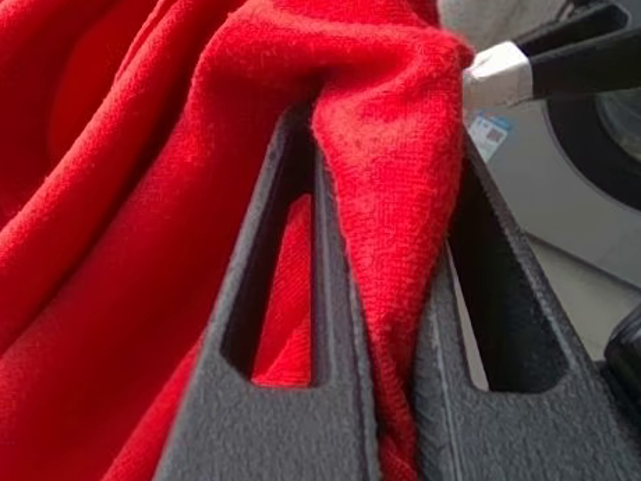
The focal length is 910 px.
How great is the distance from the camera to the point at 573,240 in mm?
1710

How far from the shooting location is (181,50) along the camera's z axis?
13.2 cm

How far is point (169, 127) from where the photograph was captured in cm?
13.5

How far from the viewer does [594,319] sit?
5.396ft

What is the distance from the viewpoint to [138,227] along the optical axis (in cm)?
13.4
